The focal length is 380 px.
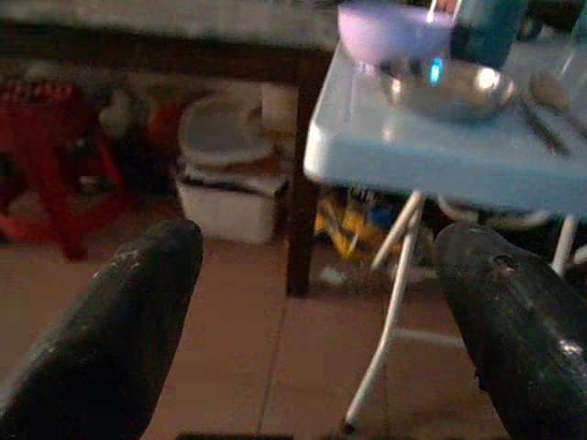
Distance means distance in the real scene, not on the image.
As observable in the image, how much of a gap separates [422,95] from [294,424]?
0.774 m

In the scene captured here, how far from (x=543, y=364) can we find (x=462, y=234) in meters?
0.039

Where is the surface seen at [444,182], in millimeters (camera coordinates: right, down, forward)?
(123, -30, 309)

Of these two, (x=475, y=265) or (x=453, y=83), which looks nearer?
(x=475, y=265)

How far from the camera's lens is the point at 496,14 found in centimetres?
42.5

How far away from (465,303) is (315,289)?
106.3 cm

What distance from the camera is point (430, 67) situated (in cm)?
41.3

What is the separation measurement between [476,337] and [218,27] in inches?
28.25

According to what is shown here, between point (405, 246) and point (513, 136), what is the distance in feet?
1.725

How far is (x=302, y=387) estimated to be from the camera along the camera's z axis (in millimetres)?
898

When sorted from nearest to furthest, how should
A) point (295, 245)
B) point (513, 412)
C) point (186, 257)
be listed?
point (513, 412)
point (186, 257)
point (295, 245)

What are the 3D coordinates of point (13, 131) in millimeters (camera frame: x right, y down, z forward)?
(-703, -217, 919)

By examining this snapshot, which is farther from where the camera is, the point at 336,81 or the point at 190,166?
the point at 190,166

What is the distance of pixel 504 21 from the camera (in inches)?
16.85

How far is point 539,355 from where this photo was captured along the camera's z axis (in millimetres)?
61

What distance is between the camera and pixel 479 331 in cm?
7.6

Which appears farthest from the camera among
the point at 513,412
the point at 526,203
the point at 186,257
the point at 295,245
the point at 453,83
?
the point at 295,245

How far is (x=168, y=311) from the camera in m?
0.077

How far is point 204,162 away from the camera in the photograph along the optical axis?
113.2 centimetres

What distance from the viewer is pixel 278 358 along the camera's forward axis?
94.8cm

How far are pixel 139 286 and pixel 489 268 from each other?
0.226 feet

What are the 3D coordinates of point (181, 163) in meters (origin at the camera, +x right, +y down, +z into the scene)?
(-0.360, -0.172, 1.163)

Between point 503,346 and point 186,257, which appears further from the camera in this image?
point 186,257
